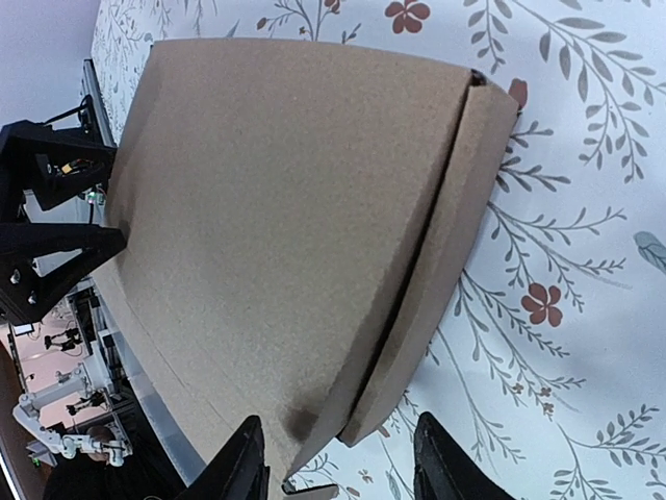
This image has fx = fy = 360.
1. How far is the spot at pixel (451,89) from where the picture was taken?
That's 6.7 centimeters.
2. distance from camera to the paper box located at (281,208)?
I'd estimate 9.6 centimeters.
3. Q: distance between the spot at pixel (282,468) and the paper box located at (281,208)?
8.0 centimeters or so.
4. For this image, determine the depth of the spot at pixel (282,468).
That's 9.6 centimeters.
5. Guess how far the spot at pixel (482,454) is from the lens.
Estimated at 11.7 centimeters.
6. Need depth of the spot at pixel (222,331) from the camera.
Somewhere near 11.2 centimeters.
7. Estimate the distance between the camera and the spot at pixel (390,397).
Approximately 11.3 centimeters.
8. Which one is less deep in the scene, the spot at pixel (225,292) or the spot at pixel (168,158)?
The spot at pixel (225,292) is closest.
